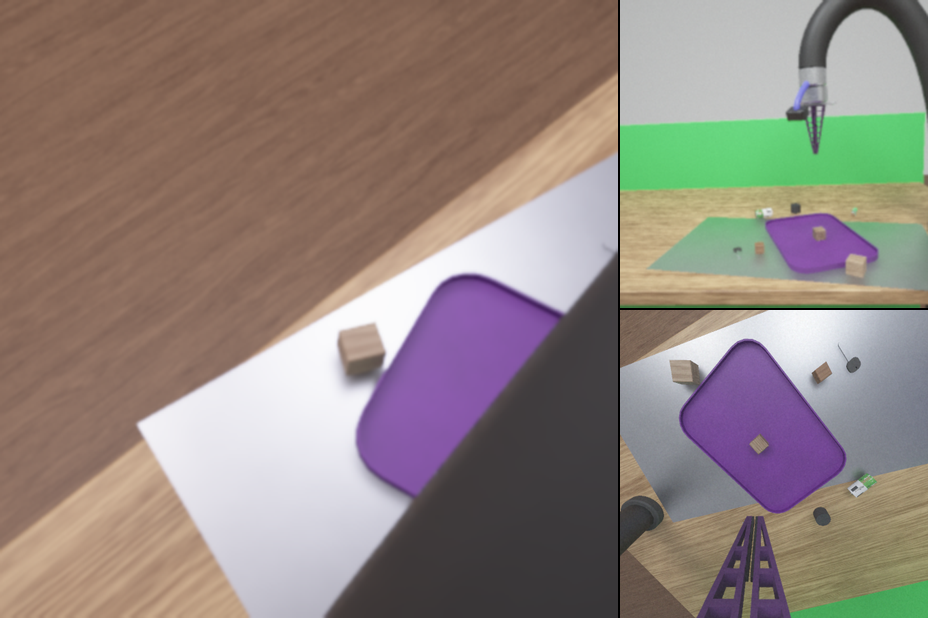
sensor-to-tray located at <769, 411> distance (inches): 11.4
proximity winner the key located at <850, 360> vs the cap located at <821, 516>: key
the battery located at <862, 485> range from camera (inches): 12.6
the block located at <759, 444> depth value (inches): 11.1
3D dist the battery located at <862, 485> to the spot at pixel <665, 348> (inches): 17.4
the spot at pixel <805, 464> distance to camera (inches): 12.8
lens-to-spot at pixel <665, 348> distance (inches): 10.0
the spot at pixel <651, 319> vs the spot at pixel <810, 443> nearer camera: spot at pixel <810, 443>
